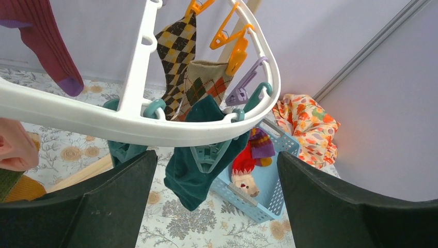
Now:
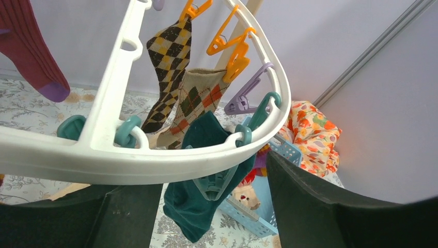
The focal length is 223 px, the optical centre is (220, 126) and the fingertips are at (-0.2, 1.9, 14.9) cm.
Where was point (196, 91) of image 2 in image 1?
[200, 82]
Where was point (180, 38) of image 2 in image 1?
[185, 32]
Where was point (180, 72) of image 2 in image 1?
[186, 66]
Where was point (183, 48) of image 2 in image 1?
[188, 43]
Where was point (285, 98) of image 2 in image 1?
[276, 88]
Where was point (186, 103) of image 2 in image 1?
[191, 92]
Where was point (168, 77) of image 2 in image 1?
[174, 70]
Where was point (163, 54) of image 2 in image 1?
[169, 47]
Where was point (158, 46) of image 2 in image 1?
[164, 40]
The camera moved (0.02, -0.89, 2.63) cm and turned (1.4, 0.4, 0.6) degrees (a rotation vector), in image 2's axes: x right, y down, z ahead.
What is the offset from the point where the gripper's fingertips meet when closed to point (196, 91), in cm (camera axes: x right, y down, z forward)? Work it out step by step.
Same point in image 1: (200, 82)
Lens distortion: small
With the camera's turn undone = (200, 82) rotated by (-1.4, -0.4, -0.6) degrees = (198, 88)
Parallax in y = 88 − 91 = -3 px, too small to triangulate
Depth by eye ≈ 30.2 cm
Right of the camera = (x − centre x) × depth ÷ focal length = (196 − 220) × 30.2 ÷ 223 = -3.3 cm
Down from the camera = (y − centre y) × depth ÷ focal length = (91 − 126) × 30.2 ÷ 223 = -4.7 cm
From the fingertips = (right, down, depth) − fingertips = (-3.3, -4.7, 30.2) − (-0.2, 1.9, 14.9) = (-3.1, -6.6, 15.3) cm
Is that point where the fingertips would close? no
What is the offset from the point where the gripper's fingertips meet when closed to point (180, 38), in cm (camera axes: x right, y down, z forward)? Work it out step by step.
Same point in image 1: (185, 32)
Lens distortion: small
With the camera's turn undone = (185, 32) rotated by (-1.4, -0.4, -0.6) degrees = (183, 39)
Parallax in x = 183 − 180 = 3 px, too small to triangulate
Depth by eye ≈ 34.1 cm
Right of the camera = (x − centre x) × depth ÷ focal length = (180 − 220) × 34.1 ÷ 223 = -6.1 cm
Down from the camera = (y − centre y) × depth ÷ focal length = (38 − 126) × 34.1 ÷ 223 = -13.5 cm
From the fingertips = (right, down, depth) − fingertips = (-6.1, -13.5, 34.1) − (-0.2, 1.9, 14.9) = (-5.9, -15.4, 19.2) cm
Is that point where the fingertips would close? no
